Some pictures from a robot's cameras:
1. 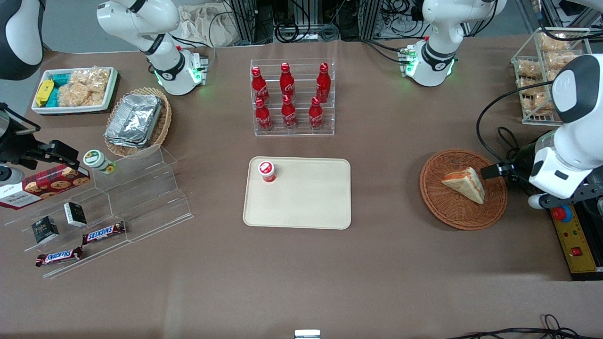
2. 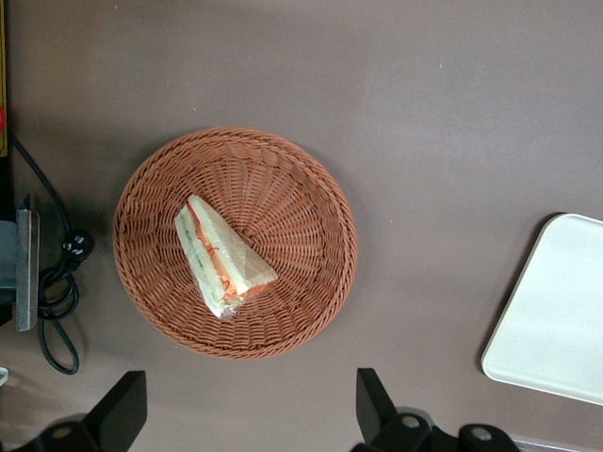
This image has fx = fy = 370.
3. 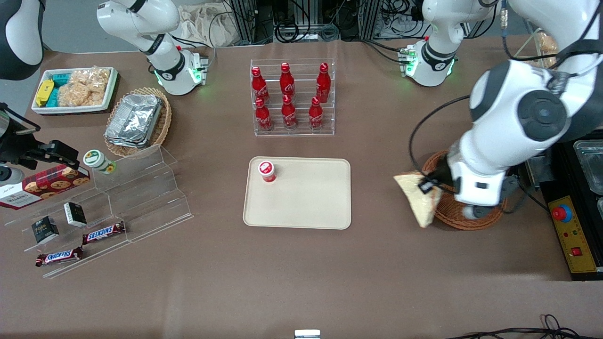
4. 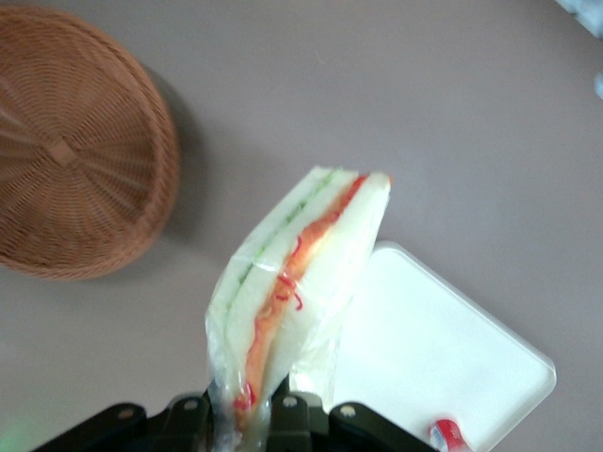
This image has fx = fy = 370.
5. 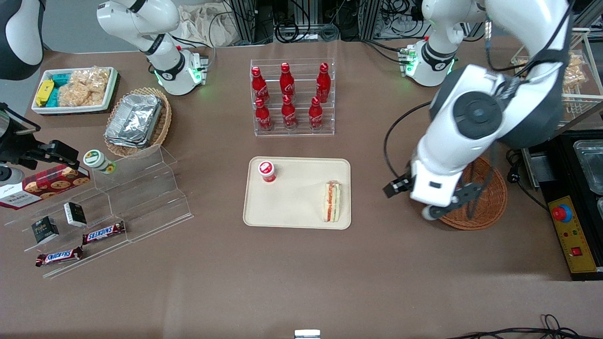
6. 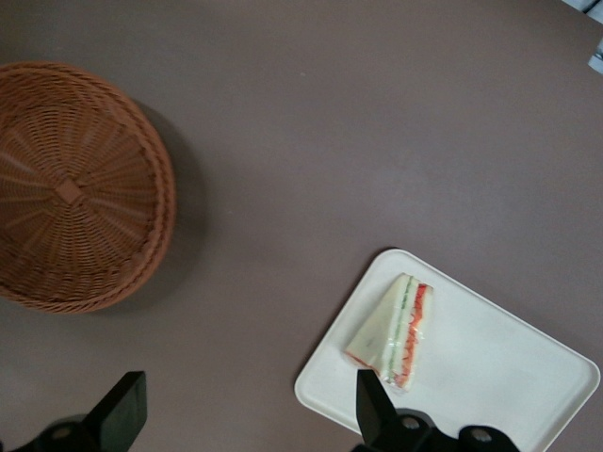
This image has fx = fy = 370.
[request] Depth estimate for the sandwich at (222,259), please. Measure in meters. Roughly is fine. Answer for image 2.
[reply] 0.39
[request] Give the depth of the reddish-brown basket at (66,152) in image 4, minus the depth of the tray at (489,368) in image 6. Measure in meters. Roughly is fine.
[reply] -0.08
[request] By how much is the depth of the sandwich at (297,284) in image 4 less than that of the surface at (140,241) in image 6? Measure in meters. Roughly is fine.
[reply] 0.33
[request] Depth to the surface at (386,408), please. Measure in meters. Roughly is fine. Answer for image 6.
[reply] 0.11
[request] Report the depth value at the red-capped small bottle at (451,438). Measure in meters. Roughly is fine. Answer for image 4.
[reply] 0.54
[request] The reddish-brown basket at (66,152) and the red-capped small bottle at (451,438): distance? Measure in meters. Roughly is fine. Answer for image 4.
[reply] 0.66
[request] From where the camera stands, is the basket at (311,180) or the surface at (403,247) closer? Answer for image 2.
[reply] basket at (311,180)
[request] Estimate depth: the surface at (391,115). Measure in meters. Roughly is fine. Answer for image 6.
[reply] 0.46
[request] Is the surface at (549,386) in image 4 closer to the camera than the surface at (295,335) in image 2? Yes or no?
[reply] no
